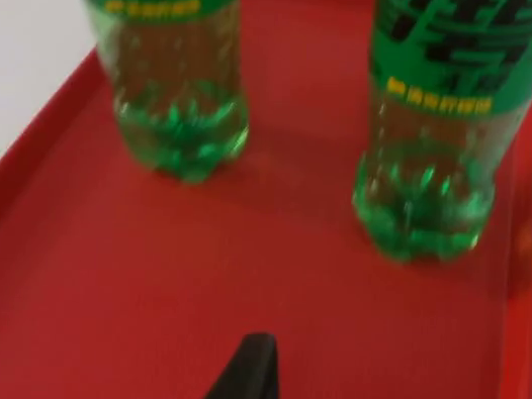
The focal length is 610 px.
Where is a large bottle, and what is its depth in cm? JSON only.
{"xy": [163, 2], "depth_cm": 23.4}
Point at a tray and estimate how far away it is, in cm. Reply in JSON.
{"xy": [127, 277], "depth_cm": 27.4}
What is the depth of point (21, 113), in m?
0.345
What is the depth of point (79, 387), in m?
0.242
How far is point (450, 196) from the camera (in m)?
0.251
